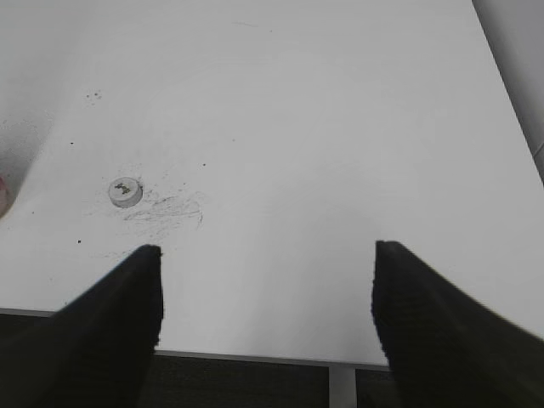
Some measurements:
[request] What left-right shift would put the TCP in line with the cap at 126,192?
[reply] 13.4 cm to the left, approximately.
[request] Forward gap along the approach axis between gripper tips and the cap at 126,192?
[reply] 26.8 cm more.
